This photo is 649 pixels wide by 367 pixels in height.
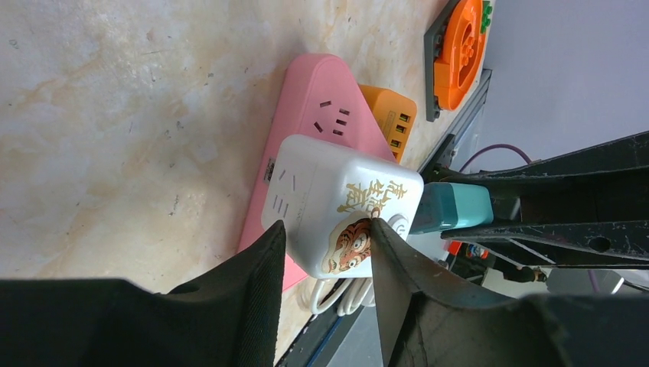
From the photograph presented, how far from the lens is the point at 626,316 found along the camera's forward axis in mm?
33

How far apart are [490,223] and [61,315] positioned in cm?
21.1

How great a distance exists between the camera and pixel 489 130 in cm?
77.0

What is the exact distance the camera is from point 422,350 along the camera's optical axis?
6.2 centimetres

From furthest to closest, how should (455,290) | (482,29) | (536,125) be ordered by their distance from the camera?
(536,125) → (482,29) → (455,290)

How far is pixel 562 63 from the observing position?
1.947ft

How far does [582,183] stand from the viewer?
0.661 feet

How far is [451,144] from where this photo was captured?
1.874ft

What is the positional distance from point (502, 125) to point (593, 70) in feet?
0.65

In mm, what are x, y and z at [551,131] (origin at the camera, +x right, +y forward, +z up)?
(464, 686, 108)

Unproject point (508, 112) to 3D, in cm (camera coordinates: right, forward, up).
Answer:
(38.8, 71.3, 15.5)

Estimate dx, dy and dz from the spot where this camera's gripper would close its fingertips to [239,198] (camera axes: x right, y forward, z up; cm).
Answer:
(-5.5, 5.3, 1.0)

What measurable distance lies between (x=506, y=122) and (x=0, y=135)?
0.81 meters

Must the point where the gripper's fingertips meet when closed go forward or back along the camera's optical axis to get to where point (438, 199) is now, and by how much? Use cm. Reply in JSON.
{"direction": "forward", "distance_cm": 4.1}

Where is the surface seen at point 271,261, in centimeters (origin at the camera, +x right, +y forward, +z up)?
(-1.7, 9.6, -2.3)

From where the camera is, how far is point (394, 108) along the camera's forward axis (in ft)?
0.84

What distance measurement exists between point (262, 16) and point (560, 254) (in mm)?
229

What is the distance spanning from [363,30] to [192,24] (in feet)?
0.48

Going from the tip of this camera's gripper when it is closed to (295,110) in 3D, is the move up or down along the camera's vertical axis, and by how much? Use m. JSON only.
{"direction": "up", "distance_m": 0.060}

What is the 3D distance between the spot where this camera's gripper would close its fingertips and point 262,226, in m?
0.06

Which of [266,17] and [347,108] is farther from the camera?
[347,108]

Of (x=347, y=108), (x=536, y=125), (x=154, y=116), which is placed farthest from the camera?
(x=536, y=125)

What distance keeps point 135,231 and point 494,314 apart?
0.16m

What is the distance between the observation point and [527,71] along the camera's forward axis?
63.7 cm

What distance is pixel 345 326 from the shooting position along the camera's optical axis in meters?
0.44

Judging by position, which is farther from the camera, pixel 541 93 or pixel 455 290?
pixel 541 93
